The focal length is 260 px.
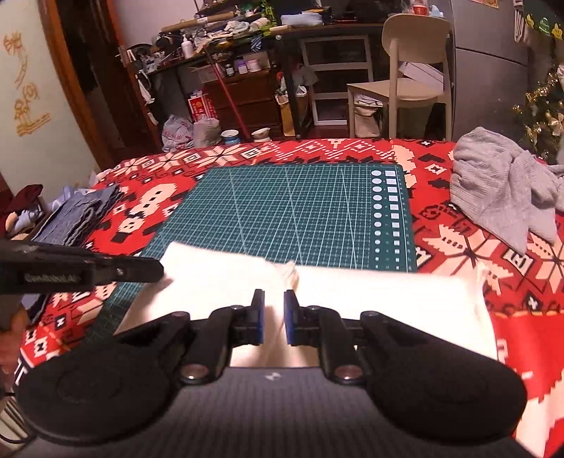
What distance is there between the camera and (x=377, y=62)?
132.0 centimetres

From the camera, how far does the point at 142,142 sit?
225.6cm

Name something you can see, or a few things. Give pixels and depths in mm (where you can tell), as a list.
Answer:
- green cutting mat [300,211]: 292 mm
- red patterned blanket [494,254]: 183 mm
- crumpled grey garment [501,190]

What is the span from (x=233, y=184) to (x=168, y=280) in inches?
7.68

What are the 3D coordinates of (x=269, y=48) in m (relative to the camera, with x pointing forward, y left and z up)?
(1.339, 0.013, 1.142)

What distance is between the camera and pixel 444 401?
1.44 inches

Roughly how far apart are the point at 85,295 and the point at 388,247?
0.350 metres

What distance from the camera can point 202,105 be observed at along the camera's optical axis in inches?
70.76

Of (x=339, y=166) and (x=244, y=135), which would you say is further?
(x=244, y=135)

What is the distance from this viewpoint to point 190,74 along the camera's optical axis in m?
1.903

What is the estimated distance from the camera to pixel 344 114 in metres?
1.642

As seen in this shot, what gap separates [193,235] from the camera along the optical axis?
0.301 meters

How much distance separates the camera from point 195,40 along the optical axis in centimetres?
145.4

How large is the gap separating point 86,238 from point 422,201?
48.8 centimetres

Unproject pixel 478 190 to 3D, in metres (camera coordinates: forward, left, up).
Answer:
(0.214, -0.223, 0.044)

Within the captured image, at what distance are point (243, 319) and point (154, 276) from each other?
5.07 inches

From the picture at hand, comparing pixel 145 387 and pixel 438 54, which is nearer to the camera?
pixel 145 387

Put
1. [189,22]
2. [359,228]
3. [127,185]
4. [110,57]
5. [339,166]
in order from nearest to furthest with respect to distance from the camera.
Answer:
[359,228] → [339,166] → [127,185] → [189,22] → [110,57]
